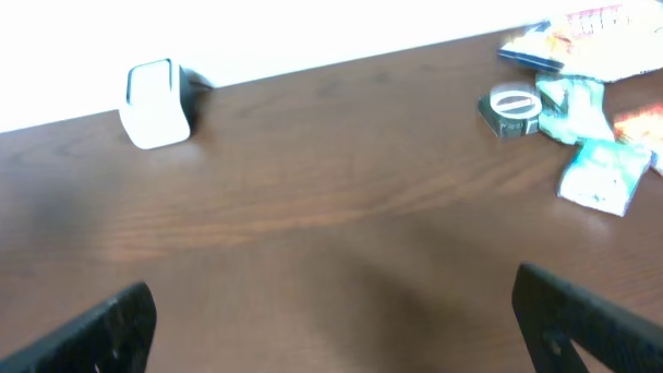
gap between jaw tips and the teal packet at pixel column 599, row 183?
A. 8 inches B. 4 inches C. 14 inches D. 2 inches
C.
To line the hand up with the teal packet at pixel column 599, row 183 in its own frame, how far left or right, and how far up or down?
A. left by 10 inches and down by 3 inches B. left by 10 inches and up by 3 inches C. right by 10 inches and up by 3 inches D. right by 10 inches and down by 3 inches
D.
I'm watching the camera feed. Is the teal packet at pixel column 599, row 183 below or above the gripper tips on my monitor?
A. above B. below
A.
